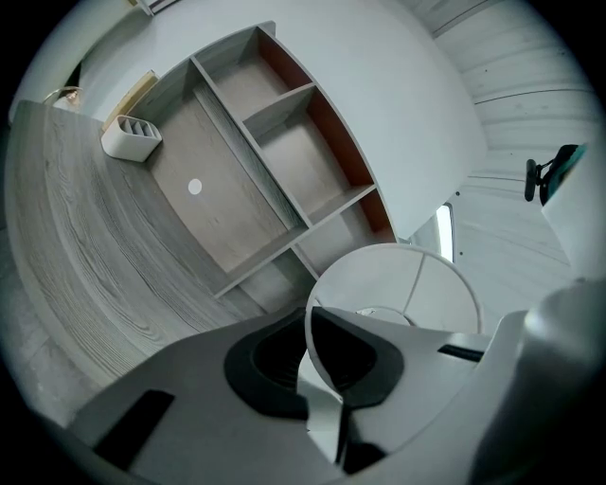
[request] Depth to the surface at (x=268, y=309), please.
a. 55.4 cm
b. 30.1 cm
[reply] a. 55.4 cm
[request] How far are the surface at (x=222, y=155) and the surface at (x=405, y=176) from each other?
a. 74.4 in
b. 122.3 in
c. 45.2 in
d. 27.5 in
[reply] d. 27.5 in
